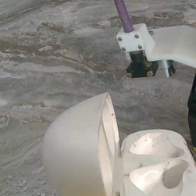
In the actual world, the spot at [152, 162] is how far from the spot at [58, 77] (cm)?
Approximately 28.0 cm.
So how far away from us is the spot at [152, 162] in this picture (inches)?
It's about 3.0 in away.
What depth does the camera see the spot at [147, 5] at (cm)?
The spot at [147, 5] sits about 46.6 cm away.
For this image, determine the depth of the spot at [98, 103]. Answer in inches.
The spot at [98, 103] sits about 3.2 in away.
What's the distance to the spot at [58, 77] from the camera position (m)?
The depth is 0.348 m.
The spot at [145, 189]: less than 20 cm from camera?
yes
